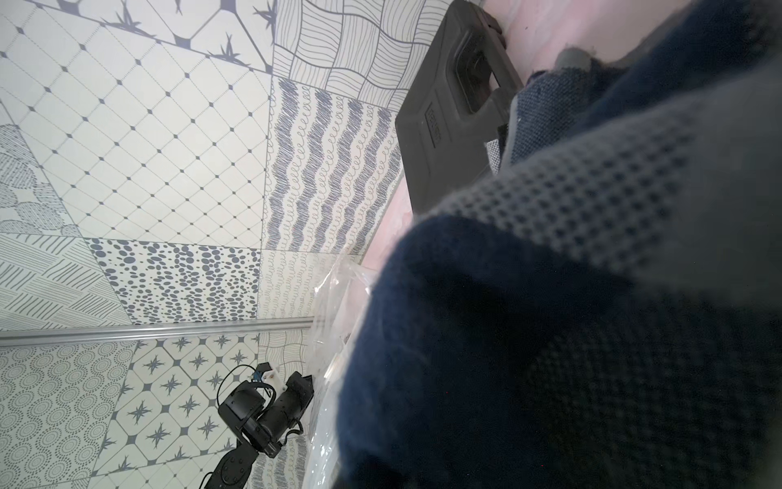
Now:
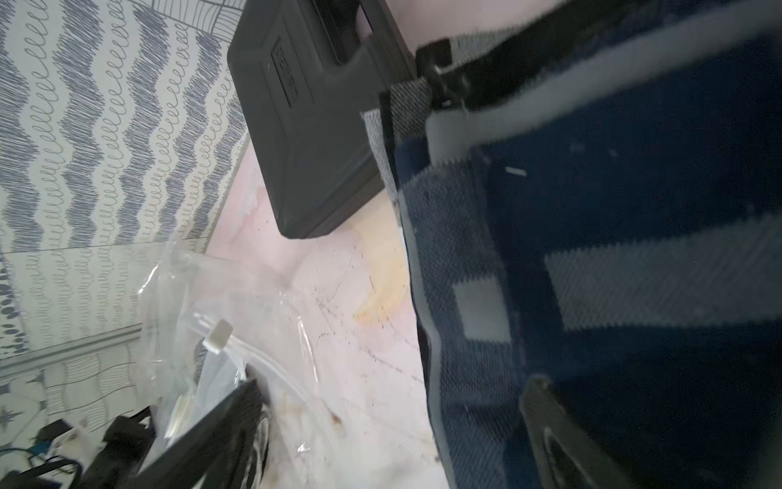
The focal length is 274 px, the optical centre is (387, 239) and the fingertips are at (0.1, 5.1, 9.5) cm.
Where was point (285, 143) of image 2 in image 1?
[428, 173]
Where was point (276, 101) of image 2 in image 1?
[425, 145]
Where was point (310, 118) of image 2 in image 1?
[448, 153]
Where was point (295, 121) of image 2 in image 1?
[437, 156]
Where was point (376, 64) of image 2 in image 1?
[499, 108]
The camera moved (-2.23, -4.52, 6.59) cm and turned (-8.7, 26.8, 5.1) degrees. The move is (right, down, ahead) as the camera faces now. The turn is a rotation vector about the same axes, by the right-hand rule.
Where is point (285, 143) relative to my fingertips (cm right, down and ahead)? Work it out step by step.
In image 1: (428, 173)
Lens distortion: small
Corrected for the turn = (428, 173) rotated by (8.7, -26.8, -5.1) degrees = (286, 124)
Shift in y = 124 - 143 = -19 px
Pixels from centre = 124 - 239 = -115 px
Depth = (focal length · move down - pixels from centre · move ahead) / shift = (274 · (-4.52) - (-115) · 6.59) / (-19) = (-1238.48 - (-757.85)) / (-19) = -480.63 / (-19) = 25.3 cm
Right of the camera ≈ -9.4 cm
Down from the camera ≈ -8.3 cm
From the fingertips = (right, down, depth) - fingertips = (-9.4, -8.3, 25.3) - (0.1, 5.1, 9.5) = (-9.5, -13.4, 15.8) cm
If I closed now, would that point be between the fingertips? no
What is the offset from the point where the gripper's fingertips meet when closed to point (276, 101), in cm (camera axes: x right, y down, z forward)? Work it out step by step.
In image 1: (425, 145)
Lens distortion: small
Corrected for the turn = (425, 145) rotated by (8.7, -26.8, -5.1) degrees = (279, 91)
Shift in y = 91 - 101 = -10 px
Pixels from centre = 91 - 239 = -148 px
Depth = (focal length · move down - pixels from centre · move ahead) / shift = (274 · (-4.52) - (-148) · 6.59) / (-10) = (-1238.48 - (-975.32)) / (-10) = -263.16 / (-10) = 26.3 cm
Right of the camera ≈ -10.6 cm
Down from the camera ≈ -12.3 cm
From the fingertips = (right, down, depth) - fingertips = (-10.6, -12.3, 26.3) - (0.1, 5.1, 9.5) = (-10.7, -17.4, 16.8) cm
If I closed now, would that point be between the fingertips? no
